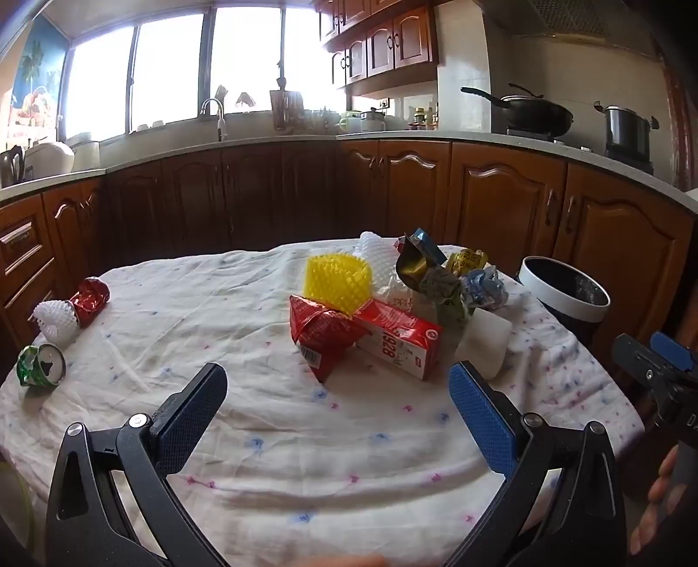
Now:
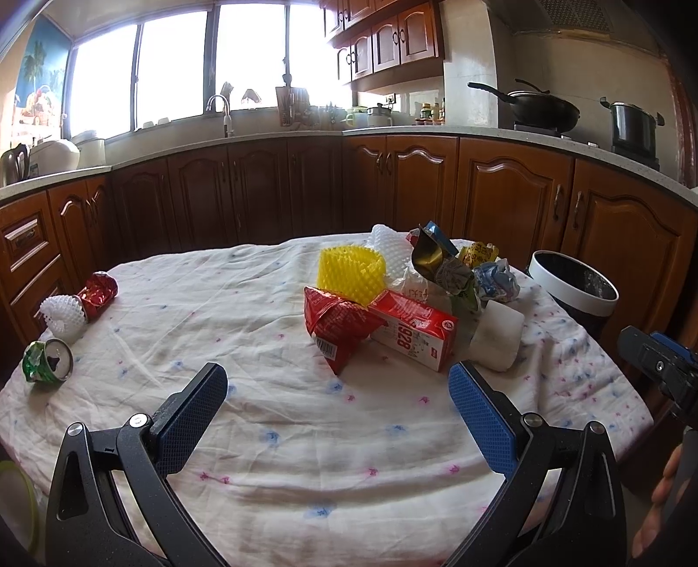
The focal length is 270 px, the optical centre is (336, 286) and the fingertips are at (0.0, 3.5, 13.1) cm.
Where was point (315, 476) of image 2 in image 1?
[298, 483]
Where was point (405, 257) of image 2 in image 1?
[392, 264]
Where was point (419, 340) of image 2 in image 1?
[404, 349]
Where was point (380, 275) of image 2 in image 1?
[366, 283]
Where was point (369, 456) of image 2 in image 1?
[351, 464]
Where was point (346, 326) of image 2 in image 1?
[330, 335]
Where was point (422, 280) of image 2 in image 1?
[406, 289]
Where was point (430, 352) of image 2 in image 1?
[414, 361]
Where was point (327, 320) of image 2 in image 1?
[311, 329]
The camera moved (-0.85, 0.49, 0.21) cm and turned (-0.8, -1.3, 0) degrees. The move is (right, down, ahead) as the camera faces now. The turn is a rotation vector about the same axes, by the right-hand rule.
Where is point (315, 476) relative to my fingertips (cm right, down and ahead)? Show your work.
Same point in image 1: (298, 483)
Lens distortion: too large to triangulate
Depth ≈ 14.6 cm
Right of the camera ≈ -1.4 cm
Down from the camera ≈ 12.6 cm
Offset = (right, down, depth) - fingertips = (-1.4, 12.6, 14.6) - (0.0, 3.5, 13.1) = (-1.4, 9.1, 1.5) cm
Would the fingertips close on that exact spot? no
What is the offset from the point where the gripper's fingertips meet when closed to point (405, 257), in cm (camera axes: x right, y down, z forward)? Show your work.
Same point in image 1: (392, 264)
Lens distortion: small
With the camera's turn undone = (392, 264) rotated by (0.8, 1.3, 0) degrees = (398, 260)
Parallax in x = 398 - 405 = -7 px, too small to triangulate
Depth ≈ 35.3 cm
Right of the camera ≈ 9.3 cm
Down from the camera ≈ -4.0 cm
Offset = (right, down, depth) - fingertips = (9.3, -4.0, 35.3) - (0.0, 3.5, 13.1) = (9.3, -7.5, 22.2) cm
Would the fingertips close on that exact spot? no
